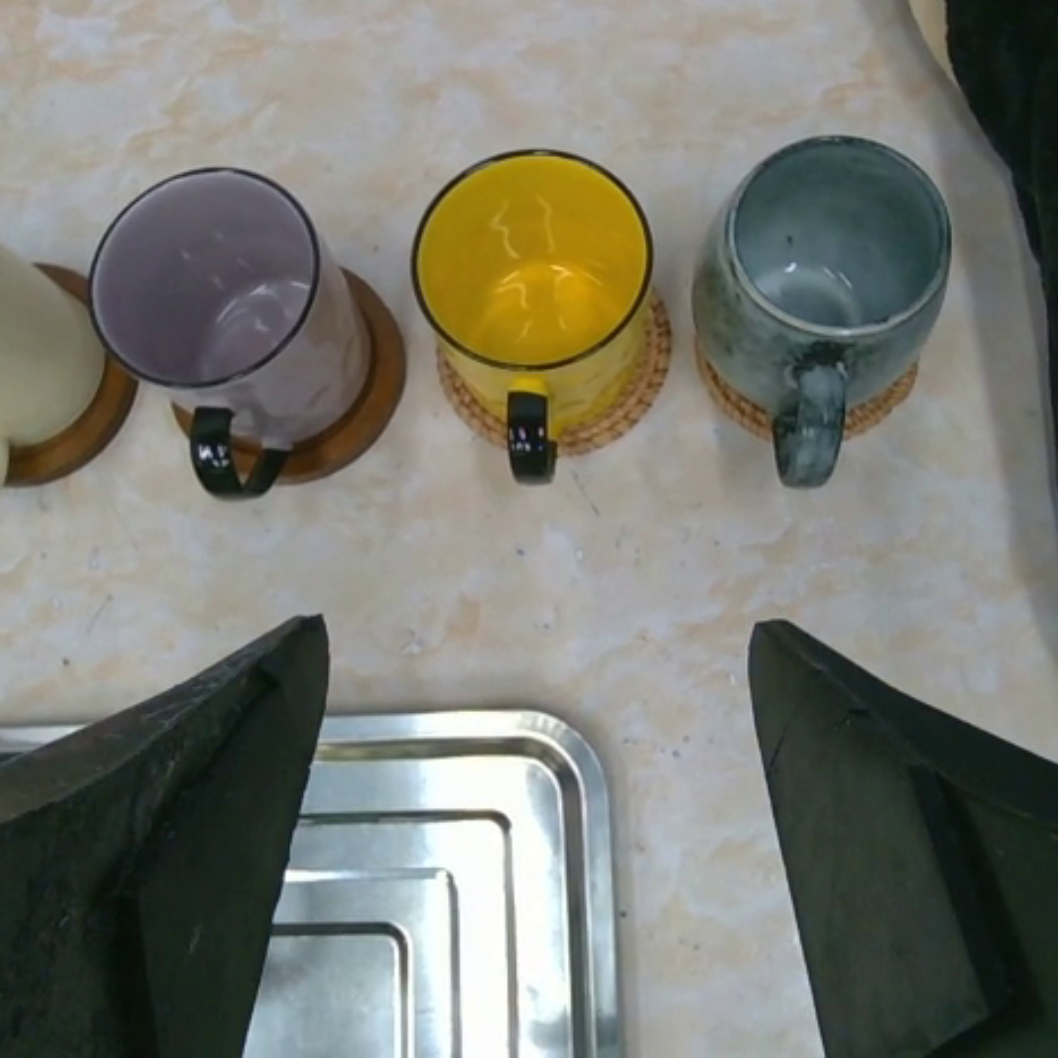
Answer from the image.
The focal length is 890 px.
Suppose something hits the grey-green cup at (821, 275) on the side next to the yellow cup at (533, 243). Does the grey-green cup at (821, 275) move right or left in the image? right
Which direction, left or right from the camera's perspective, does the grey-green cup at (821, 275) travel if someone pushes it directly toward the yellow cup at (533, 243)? left
